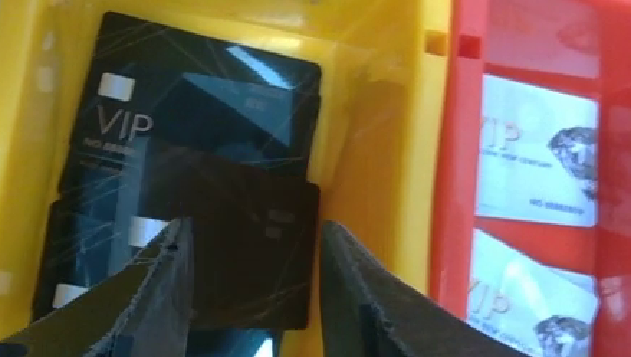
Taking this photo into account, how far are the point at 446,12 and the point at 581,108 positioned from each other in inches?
4.80

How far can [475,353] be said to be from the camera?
0.255ft

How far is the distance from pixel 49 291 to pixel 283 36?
0.415ft

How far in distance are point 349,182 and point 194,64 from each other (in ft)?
0.242

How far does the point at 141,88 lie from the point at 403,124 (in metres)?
0.100

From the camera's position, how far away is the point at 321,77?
0.793 ft

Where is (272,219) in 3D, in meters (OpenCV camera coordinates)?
(-0.016, 0.014, 0.222)

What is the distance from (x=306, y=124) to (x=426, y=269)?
0.090m

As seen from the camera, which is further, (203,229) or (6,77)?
(203,229)

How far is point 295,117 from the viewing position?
0.236 meters

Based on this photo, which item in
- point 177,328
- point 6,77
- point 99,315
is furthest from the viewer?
point 6,77

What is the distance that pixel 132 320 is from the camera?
8.5cm

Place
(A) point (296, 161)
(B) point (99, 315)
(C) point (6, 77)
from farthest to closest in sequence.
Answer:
(A) point (296, 161)
(C) point (6, 77)
(B) point (99, 315)

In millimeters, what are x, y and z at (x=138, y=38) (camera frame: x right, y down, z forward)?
(-65, -51, 222)

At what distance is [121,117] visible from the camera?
0.711ft

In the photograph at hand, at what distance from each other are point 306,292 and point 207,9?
10.8cm

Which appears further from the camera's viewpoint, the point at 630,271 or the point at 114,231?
the point at 630,271

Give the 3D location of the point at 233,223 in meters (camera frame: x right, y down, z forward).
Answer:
(-0.029, 0.016, 0.218)

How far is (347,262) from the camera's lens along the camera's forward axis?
0.116 m

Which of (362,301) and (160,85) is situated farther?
(160,85)

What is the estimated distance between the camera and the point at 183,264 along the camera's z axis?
0.123 m

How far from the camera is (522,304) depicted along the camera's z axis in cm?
25.2

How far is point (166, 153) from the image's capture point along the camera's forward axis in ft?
0.718
